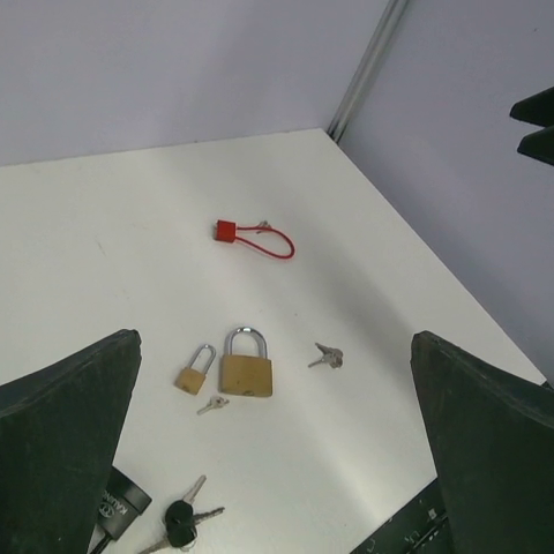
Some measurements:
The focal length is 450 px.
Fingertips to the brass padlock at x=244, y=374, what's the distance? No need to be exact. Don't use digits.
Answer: Seventeen inches.
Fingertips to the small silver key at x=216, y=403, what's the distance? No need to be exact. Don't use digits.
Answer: Seventeen inches.
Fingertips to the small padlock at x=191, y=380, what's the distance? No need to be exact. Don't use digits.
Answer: Seventeen inches.
